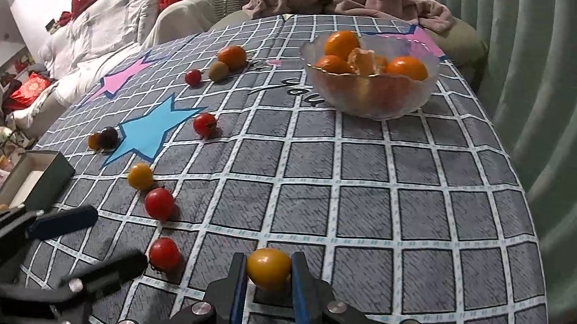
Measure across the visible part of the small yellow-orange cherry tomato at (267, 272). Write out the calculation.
Actual size ≈ 2.1 cm
Edges: (266, 291), (270, 247)
Size in the image = √((270 − 266)² + (291 − 247)²) = 44 px
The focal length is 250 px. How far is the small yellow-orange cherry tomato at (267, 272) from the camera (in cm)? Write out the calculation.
Depth = focal length × actual size / size in the image = 250 × 2.1 / 44 = 11.9 cm
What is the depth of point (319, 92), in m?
0.198
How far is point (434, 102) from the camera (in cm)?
19.4
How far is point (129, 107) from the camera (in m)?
0.313
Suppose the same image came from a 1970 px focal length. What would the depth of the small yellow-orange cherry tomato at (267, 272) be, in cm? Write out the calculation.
Depth = focal length × actual size / size in the image = 1970 × 2.1 / 44 = 94.0 cm
